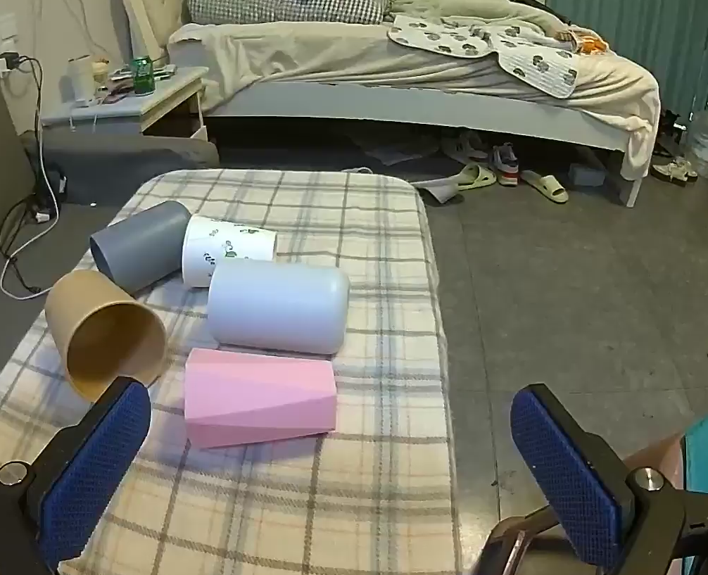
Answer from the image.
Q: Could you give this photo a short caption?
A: Assorted cups lying on plaid cloth
Q: From the viewpoint of this shot, is the pink faceted cup @ <259, 397> under 11 centimeters away? (yes/no)
A: No
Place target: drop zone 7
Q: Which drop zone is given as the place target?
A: Drop zone 7
Q: Give the depth of the dark grey cup @ <139, 242> relative to the camera. Give it in cm.
A: About 37.1 centimeters
Q: Say the depth of the pale grey cup @ <280, 305>. Give it in cm.
A: About 31.3 centimeters
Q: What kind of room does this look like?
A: It looks like a bedroom with a grey floor and a bed at the back.
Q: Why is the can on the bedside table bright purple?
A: It's actually green, not purple.
Q: Tell me the distance from the camera to the brown cup @ <108, 333>. Give it in cm.
A: About 34.6 centimeters
